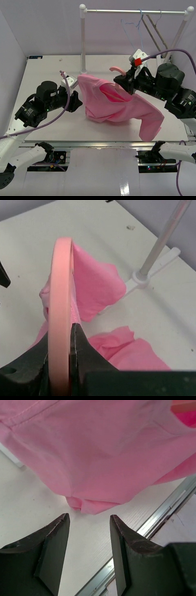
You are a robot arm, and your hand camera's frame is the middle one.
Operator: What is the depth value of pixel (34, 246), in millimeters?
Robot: 753
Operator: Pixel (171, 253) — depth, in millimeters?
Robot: 790
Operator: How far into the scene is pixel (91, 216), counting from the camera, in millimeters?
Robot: 866
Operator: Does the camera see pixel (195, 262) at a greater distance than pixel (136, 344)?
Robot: Yes
